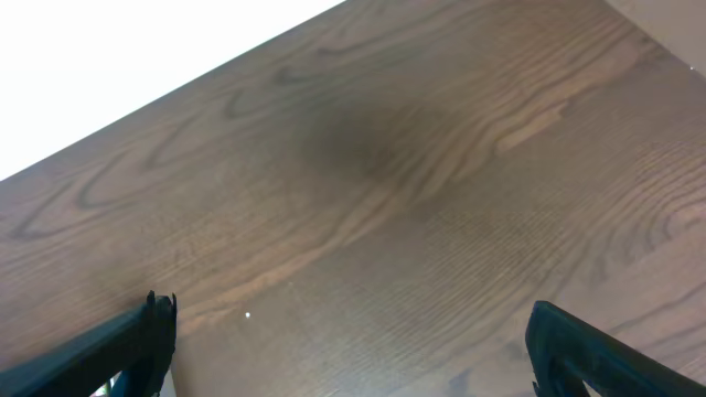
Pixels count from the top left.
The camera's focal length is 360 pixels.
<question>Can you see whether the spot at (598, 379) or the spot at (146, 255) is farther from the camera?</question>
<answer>the spot at (146, 255)</answer>
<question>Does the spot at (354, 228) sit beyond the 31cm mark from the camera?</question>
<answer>yes</answer>
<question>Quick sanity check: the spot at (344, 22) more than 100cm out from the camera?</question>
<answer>no</answer>
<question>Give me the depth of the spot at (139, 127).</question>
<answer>53.2cm</answer>
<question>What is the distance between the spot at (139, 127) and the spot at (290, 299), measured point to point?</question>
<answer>35.2cm</answer>
